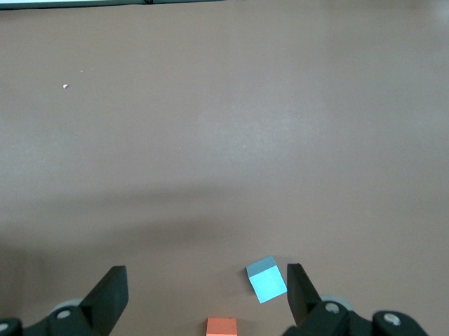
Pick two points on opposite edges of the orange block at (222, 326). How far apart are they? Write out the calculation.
Physical span ≈ 6.0 cm
Opposite edges: (207, 326), (236, 326)
Apparent span = 236 - 207 = 29 px
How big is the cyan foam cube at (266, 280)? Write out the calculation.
Physical span ≈ 7.5 cm
Opposite edges: (258, 261), (274, 297)
Apparent span = √((274 - 258)² + (297 - 261)²) = 39 px
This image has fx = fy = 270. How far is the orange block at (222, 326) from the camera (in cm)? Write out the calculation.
Distance from the camera = focal length × physical span / apparent span = 270 × 6.0 / 29 = 55.9 cm
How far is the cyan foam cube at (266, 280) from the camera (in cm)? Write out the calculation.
Distance from the camera = focal length × physical span / apparent span = 270 × 7.5 / 39 = 51.9 cm
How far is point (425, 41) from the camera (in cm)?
57.8
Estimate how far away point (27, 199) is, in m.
0.569
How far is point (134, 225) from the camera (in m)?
0.579
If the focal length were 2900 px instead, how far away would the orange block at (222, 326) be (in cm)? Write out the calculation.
Distance from the camera = focal length × physical span / apparent span = 2900 × 6.0 / 29 = 600.0 cm
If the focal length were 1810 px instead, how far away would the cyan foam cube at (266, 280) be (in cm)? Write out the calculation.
Distance from the camera = focal length × physical span / apparent span = 1810 × 7.5 / 39 = 348.1 cm
